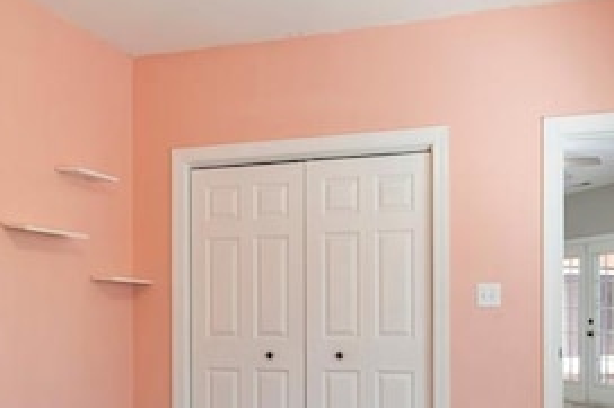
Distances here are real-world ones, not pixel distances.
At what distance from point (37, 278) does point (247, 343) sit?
1161 millimetres

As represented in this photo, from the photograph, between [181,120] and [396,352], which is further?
[181,120]

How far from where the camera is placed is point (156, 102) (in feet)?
13.6

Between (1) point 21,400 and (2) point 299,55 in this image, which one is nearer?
(1) point 21,400

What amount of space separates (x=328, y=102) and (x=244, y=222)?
0.85 metres

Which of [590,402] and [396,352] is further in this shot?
[590,402]

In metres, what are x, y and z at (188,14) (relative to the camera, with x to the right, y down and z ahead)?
(-0.60, -0.97, 3.64)

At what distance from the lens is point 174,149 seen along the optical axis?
13.3ft

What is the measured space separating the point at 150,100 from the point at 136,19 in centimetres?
58

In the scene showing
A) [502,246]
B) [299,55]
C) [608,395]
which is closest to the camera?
[502,246]

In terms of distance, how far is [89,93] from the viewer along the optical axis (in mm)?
3901

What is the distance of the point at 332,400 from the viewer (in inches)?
138

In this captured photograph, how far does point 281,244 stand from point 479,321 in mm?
1241

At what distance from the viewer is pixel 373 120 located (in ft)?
11.8

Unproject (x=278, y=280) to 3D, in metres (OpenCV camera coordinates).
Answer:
(-0.15, 0.46, 3.75)

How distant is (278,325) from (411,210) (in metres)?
1.03

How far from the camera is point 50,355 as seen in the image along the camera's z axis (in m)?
3.42

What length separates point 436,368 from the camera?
3240mm

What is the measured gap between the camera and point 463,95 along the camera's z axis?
3406mm

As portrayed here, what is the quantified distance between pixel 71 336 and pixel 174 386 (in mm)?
669

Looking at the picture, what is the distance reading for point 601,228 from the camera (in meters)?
7.40

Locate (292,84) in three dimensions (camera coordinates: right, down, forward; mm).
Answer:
(-60, -662, 3824)

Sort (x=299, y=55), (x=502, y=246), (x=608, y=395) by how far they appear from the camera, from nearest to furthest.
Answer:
(x=502, y=246) → (x=299, y=55) → (x=608, y=395)
